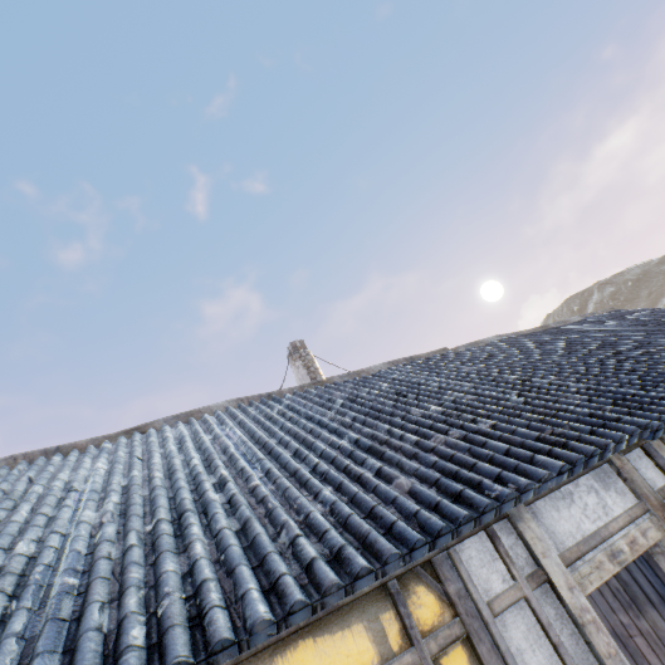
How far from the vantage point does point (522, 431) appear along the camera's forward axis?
11.9 feet

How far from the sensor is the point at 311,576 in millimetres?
2261

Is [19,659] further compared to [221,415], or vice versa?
[221,415]

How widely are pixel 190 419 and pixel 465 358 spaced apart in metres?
4.74

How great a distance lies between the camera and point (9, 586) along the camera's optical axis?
264cm

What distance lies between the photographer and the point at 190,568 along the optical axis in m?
2.52

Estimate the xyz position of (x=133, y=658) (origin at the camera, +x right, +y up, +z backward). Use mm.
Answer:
(-880, -1448, -1884)

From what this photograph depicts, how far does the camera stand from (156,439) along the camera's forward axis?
17.8 feet

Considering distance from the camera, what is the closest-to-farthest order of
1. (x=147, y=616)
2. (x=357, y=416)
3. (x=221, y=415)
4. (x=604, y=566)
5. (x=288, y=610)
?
1. (x=288, y=610)
2. (x=147, y=616)
3. (x=604, y=566)
4. (x=357, y=416)
5. (x=221, y=415)

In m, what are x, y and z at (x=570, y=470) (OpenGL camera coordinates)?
(1.74, -1.02, -2.97)

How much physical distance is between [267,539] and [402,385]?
391 cm

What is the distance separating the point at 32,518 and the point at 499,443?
4123 mm

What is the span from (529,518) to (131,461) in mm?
4049

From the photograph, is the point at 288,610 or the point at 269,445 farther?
the point at 269,445

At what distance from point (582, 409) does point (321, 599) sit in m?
3.22

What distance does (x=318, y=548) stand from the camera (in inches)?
99.3

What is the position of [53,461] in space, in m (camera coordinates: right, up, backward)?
(-3.41, -1.59, -5.08)

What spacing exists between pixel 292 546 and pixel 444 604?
3.77 feet

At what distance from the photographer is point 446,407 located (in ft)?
15.6

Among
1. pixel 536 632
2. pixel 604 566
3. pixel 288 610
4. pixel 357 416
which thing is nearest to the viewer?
pixel 288 610

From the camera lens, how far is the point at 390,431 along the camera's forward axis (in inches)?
166

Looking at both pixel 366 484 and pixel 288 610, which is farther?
pixel 366 484

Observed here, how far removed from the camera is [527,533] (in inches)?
125
